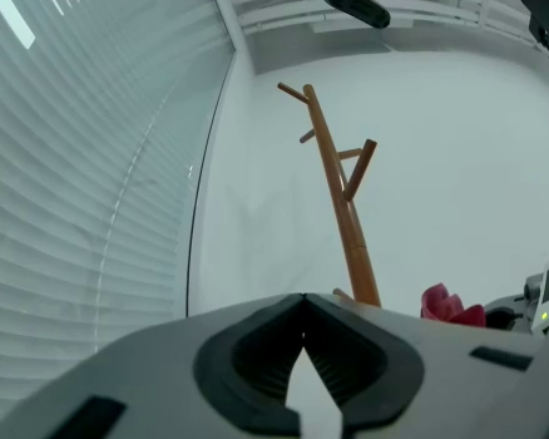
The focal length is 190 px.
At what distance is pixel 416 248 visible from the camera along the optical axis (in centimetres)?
47.6

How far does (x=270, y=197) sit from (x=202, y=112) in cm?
35.9

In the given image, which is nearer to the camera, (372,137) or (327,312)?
(327,312)

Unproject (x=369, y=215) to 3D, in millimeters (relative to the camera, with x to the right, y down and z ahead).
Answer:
(300, -11, 555)

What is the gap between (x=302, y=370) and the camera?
0.415 meters

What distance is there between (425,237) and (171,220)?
67.2 cm

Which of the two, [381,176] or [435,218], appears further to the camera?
[381,176]

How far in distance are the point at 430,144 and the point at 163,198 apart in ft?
2.905

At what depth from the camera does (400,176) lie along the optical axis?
0.564 meters

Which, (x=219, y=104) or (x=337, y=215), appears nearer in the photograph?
(x=337, y=215)

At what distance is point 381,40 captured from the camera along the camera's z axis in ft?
2.919

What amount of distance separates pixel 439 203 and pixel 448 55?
128.0 centimetres

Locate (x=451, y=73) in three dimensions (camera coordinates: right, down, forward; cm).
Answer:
(104.5, -88.0, 64.3)

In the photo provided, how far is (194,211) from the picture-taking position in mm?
394

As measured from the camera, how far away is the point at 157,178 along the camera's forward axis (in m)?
0.313

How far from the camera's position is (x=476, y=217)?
43.0 centimetres

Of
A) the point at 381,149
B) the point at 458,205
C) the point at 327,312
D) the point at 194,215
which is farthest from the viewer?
the point at 381,149

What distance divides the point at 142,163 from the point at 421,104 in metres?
1.068

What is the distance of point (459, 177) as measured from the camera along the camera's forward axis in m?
0.489

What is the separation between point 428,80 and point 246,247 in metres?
1.244

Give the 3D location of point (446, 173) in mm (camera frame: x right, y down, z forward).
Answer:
(625, -160, 510)

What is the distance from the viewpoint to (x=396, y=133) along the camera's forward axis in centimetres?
62.1

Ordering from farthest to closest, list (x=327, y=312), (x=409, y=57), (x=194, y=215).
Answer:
(x=409, y=57)
(x=194, y=215)
(x=327, y=312)
